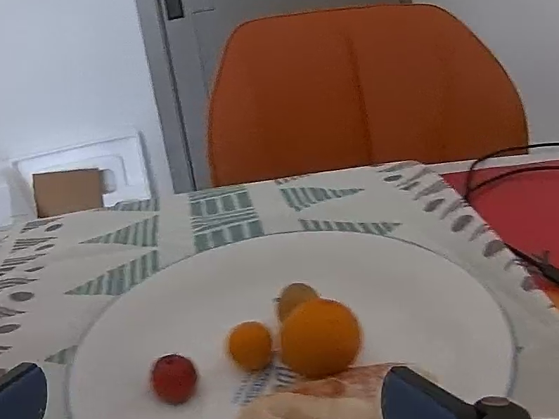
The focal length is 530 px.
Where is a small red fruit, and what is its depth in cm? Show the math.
Pixel: (174, 376)
Endpoints: (168, 402), (179, 355)
Span in pixels = sqrt((179 - 168)**2 + (402 - 355)**2) = 48 px
Real span ~ 2.4 cm
Distance from the camera = focal length * real span / span in pixels = 530 * 2.4 / 48 = 26.5 cm
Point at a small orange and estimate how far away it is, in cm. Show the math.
Pixel: (323, 329)
Endpoints: (280, 338), (361, 338)
Span in pixels = 361 - 280 = 81 px
Real span ~ 3.8 cm
Distance from the camera = focal length * real span / span in pixels = 530 * 3.8 / 81 = 24.9 cm
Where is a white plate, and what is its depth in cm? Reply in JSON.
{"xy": [420, 310], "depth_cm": 25.5}
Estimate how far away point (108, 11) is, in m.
1.532
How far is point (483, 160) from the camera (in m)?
0.504
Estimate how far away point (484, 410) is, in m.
0.084
